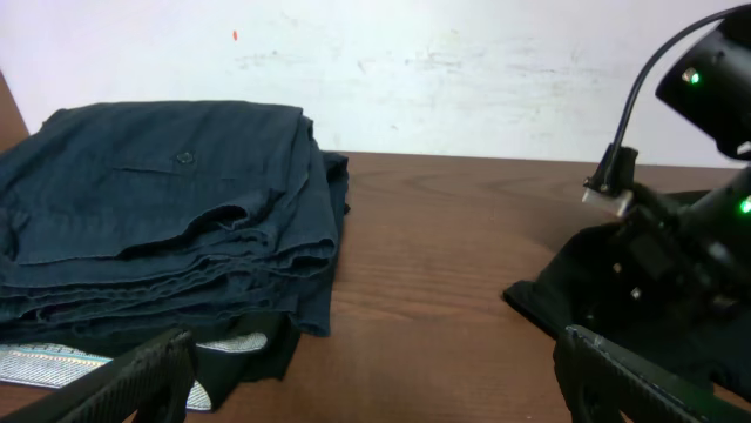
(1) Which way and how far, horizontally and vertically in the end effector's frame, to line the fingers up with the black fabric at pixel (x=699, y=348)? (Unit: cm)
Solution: right 25.2 and down 15.4
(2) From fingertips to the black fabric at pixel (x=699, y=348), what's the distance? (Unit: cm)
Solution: 33.1
